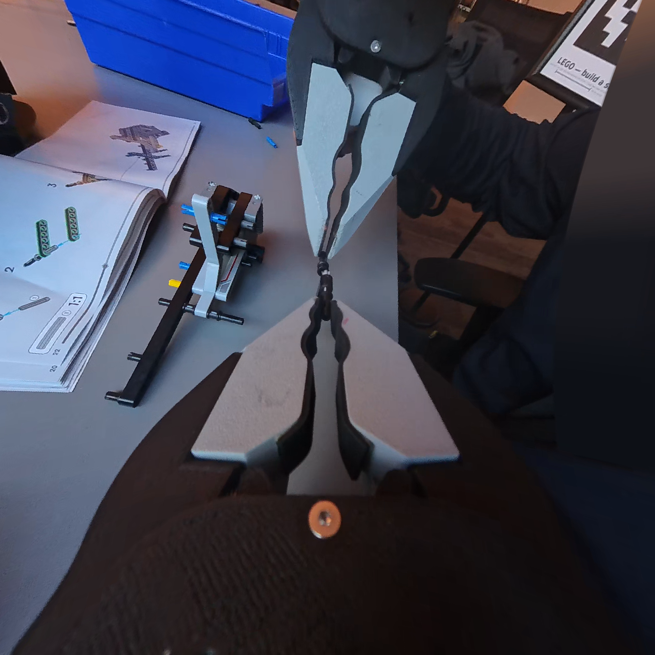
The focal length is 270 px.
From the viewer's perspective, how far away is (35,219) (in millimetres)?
197

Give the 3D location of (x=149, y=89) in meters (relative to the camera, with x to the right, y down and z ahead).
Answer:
(-0.265, -0.353, 0.408)

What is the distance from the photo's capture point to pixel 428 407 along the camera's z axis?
0.249 ft

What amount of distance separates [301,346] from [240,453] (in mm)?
43

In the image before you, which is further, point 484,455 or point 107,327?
point 107,327

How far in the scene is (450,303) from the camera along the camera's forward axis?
1484mm

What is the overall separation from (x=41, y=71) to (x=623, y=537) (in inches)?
29.72

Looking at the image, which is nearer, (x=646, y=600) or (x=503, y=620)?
(x=503, y=620)

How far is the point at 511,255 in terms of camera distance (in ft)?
6.288

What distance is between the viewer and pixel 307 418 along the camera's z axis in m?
0.073

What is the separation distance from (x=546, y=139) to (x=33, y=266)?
491 mm

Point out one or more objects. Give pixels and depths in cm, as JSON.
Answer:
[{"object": "open instruction booklet", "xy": [71, 247], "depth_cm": 19.4}, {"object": "grey table", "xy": [53, 460], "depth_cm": 13.5}, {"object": "loose blue pin", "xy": [270, 141], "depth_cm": 39.2}, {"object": "blue bin", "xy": [184, 46], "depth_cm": 37.1}]

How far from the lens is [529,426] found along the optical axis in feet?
0.739

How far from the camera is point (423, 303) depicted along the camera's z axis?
1418 millimetres

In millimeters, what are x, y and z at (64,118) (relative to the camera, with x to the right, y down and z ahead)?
(-298, -236, 311)

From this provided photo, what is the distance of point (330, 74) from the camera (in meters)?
0.152

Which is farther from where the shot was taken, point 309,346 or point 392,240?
point 392,240

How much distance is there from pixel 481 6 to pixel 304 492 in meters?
1.652
